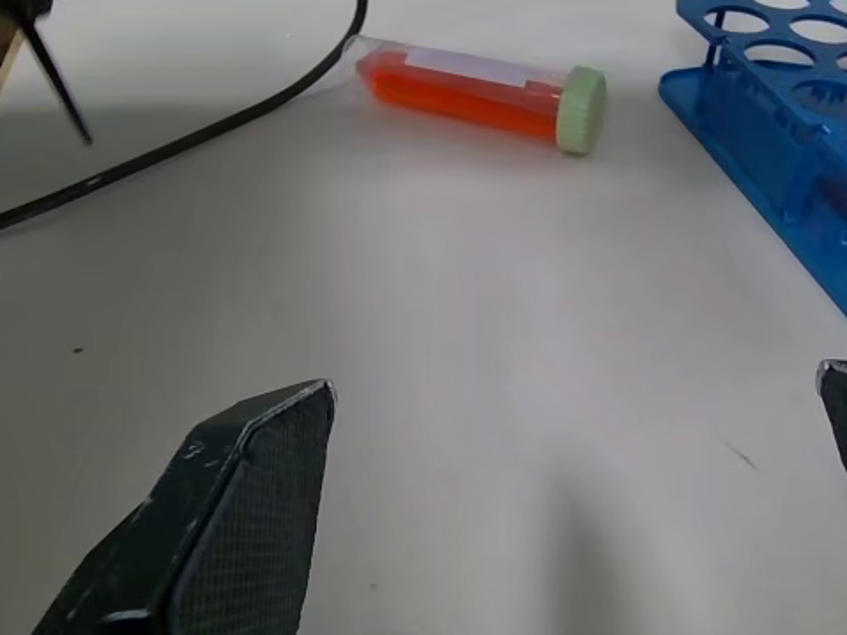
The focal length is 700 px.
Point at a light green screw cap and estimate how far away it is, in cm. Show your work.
Position in the image: (586, 91)
Opposite edges: (573, 152), (590, 67)
Size in pixels = √((590 − 573)² + (152 − 67)²) = 87 px
Physical size ≈ 3.5 cm
Depth = focal length × physical size ÷ size in pixels = 700 × 3.5 ÷ 87 = 28.2 cm
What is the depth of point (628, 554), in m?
0.17
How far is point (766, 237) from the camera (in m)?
0.26
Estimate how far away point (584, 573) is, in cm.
16.5
